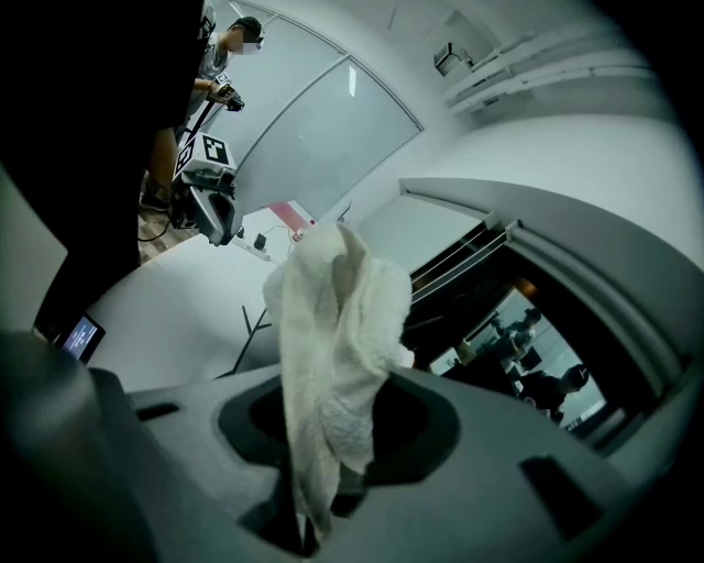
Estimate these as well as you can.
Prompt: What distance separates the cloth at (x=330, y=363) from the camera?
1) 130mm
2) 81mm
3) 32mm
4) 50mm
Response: 2)

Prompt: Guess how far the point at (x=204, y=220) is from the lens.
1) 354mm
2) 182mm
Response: 2)

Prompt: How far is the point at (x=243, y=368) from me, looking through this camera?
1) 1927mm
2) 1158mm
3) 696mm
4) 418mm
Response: 4)

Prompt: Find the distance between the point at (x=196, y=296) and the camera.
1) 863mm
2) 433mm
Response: 2)

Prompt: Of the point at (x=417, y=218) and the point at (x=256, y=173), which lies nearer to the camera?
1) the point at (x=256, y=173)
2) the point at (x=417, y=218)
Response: 2)

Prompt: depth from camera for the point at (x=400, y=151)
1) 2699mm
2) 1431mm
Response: 2)

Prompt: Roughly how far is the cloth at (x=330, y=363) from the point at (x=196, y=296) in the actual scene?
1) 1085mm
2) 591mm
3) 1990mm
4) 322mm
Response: 2)

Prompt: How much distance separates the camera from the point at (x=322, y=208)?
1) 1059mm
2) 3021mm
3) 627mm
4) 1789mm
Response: 4)

